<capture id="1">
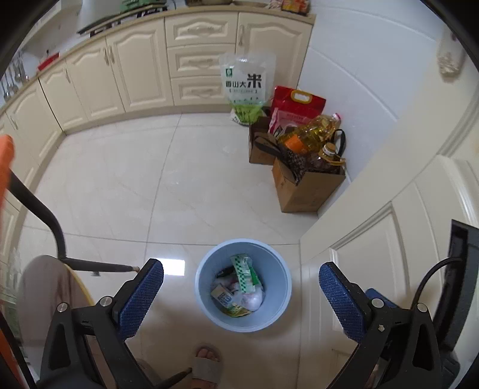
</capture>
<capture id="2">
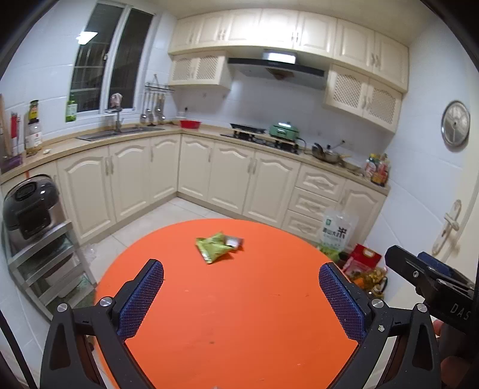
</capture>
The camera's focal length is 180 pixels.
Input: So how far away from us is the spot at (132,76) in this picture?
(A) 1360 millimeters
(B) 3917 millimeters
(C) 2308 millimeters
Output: A
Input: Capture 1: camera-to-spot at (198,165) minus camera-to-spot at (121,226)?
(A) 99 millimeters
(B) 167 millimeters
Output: B
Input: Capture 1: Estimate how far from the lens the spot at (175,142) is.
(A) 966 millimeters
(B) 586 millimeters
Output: A
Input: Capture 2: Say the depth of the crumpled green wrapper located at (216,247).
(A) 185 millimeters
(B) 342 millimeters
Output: B
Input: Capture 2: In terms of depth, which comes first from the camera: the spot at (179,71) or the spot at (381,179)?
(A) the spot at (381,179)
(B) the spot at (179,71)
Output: A
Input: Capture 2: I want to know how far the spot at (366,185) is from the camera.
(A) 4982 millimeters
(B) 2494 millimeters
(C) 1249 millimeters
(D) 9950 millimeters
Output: C
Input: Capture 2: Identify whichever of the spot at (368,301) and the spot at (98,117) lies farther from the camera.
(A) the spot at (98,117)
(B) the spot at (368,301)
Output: A
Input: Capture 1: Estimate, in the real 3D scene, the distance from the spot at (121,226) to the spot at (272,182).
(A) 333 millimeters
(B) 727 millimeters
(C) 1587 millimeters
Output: B
